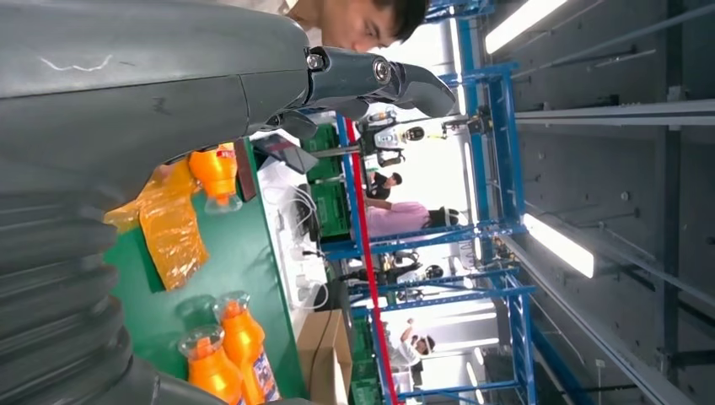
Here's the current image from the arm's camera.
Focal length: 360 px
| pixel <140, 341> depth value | 44 centimetres |
